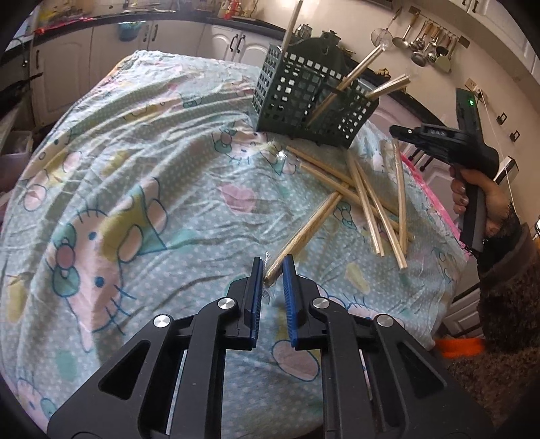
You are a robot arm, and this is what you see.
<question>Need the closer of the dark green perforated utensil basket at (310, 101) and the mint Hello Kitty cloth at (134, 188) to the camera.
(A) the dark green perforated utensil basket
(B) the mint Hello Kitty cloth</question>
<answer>(B)</answer>
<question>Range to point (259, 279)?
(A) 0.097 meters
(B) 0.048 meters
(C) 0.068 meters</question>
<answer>(A)</answer>
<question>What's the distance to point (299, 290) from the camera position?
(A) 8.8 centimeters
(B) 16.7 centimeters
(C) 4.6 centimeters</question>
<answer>(A)</answer>
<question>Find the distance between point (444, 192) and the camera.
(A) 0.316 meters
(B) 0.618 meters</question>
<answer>(B)</answer>
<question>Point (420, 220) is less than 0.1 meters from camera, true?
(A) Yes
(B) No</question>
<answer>(B)</answer>
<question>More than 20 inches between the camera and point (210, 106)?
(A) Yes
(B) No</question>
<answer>(B)</answer>
